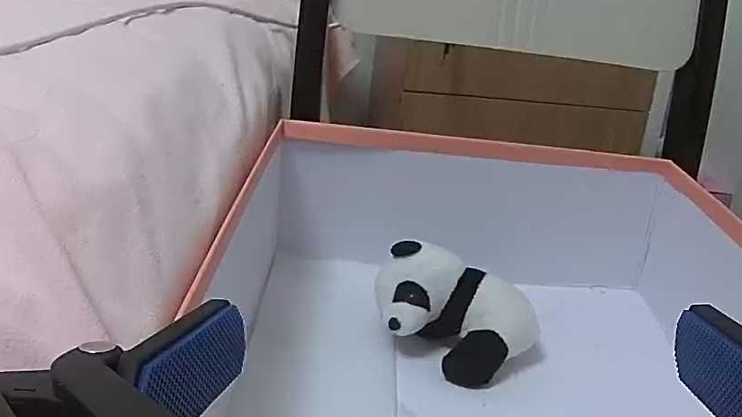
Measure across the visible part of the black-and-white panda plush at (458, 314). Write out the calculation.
Actual span ~ 9.4 cm
Opposite edges: (390, 255), (509, 357)
Apparent span = sqrt((509 - 390)**2 + (357 - 255)**2) = 157 px
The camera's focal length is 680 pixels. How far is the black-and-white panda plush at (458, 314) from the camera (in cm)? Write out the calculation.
Distance = focal length * actual span / apparent span = 680 * 9.4 / 157 = 40.7 cm
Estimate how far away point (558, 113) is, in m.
1.003
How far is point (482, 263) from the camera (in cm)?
50.8
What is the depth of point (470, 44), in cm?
50.2
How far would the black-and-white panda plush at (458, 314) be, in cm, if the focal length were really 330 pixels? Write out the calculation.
Distance = focal length * actual span / apparent span = 330 * 9.4 / 157 = 19.8 cm
